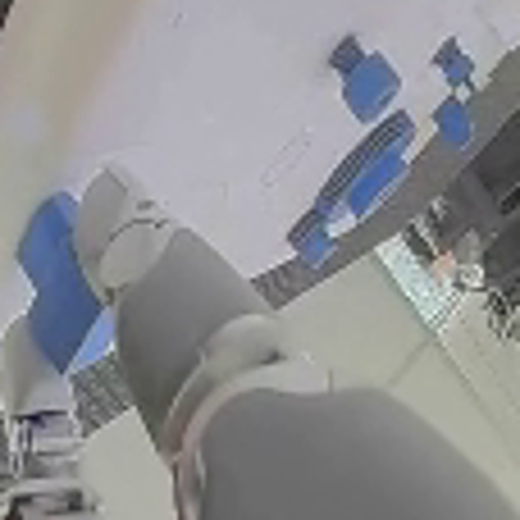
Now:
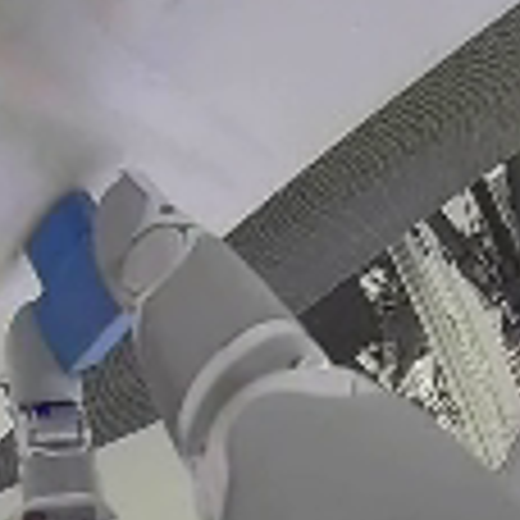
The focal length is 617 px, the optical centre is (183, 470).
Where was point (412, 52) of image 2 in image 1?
out of view
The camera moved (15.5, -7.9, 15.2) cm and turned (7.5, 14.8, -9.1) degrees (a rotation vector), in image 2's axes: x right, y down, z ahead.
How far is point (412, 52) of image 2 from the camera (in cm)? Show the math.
Match in image 1: out of view, so can't triangulate
Depth by eye ~ 16.9 cm
